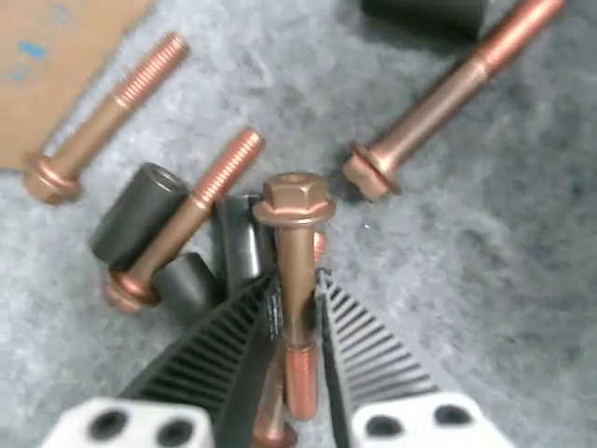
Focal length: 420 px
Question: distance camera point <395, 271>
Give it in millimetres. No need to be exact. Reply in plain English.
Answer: About 126mm from the camera.

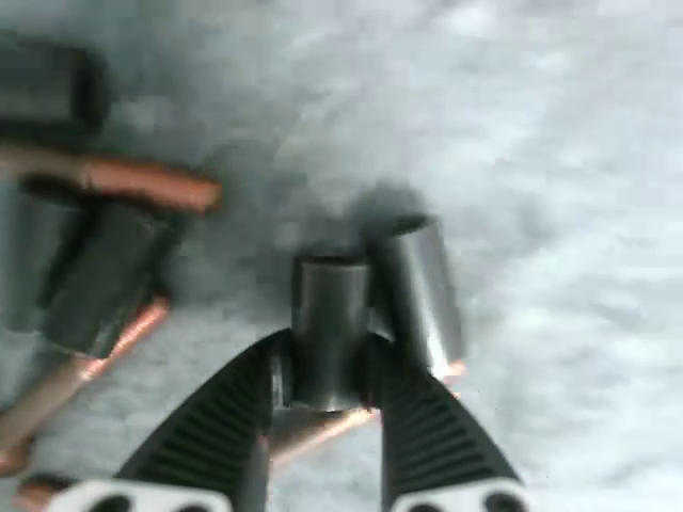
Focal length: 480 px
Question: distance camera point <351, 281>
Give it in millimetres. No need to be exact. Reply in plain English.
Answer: About 110mm from the camera.

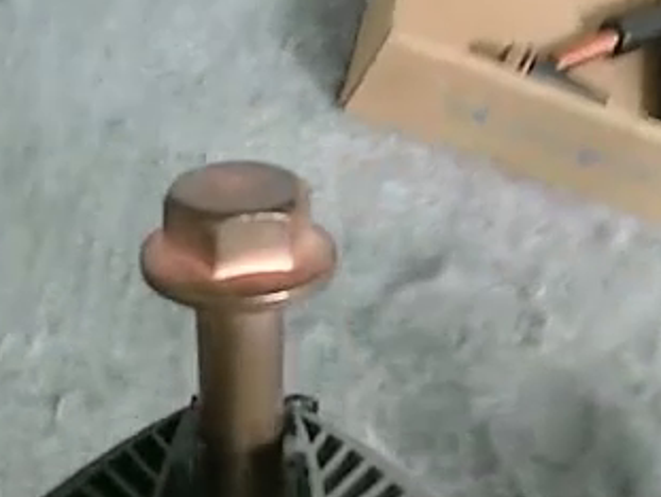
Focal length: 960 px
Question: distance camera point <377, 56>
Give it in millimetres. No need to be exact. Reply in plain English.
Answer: About 341mm from the camera.

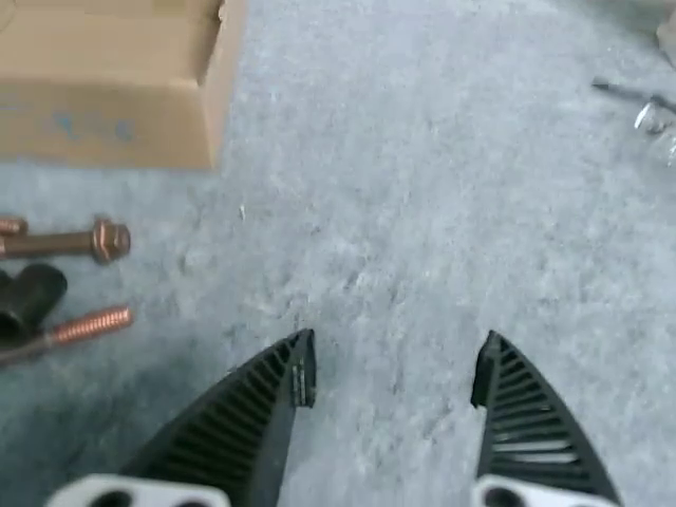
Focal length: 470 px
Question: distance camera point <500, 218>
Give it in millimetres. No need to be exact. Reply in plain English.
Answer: About 245mm from the camera.

